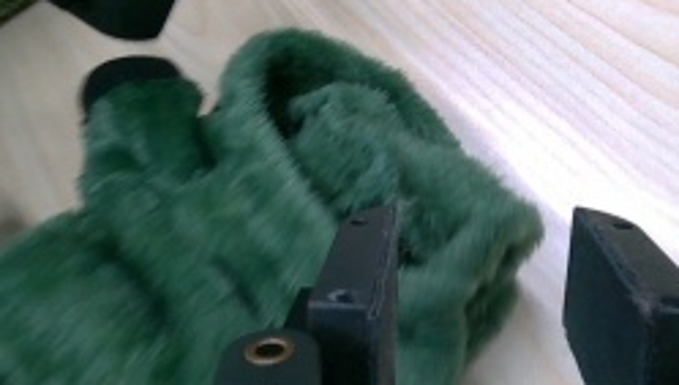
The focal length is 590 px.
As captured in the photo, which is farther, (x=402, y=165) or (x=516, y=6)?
(x=516, y=6)

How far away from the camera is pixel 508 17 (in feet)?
0.748

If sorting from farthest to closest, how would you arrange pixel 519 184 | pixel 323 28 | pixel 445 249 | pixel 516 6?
pixel 323 28 > pixel 516 6 > pixel 519 184 > pixel 445 249

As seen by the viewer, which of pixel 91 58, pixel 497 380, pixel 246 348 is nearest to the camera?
pixel 246 348

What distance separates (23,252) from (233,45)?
126 mm

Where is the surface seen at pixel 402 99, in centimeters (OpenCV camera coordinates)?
(2.0, -2.8, 18.2)

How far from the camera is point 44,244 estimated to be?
0.184 meters

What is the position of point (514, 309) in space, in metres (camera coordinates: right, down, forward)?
(0.053, 0.036, 0.174)

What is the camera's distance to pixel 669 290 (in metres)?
0.069

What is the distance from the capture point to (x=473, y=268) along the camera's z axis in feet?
0.466

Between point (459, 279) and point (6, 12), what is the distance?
29.1 centimetres

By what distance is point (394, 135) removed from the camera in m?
0.163

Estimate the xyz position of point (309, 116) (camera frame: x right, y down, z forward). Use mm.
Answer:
(-8, -22, 172)

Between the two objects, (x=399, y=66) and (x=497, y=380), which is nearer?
(x=497, y=380)

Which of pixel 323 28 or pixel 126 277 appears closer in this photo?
pixel 126 277

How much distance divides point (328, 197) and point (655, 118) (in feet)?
0.377

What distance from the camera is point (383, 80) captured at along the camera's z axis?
0.183 metres

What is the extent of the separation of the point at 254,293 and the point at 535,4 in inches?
6.15

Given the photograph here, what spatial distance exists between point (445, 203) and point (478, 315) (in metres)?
0.034

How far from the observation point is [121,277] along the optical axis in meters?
0.178

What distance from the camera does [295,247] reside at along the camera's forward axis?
0.495 ft

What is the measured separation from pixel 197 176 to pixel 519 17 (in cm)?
13.7

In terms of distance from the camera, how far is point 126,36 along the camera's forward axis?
0.508ft
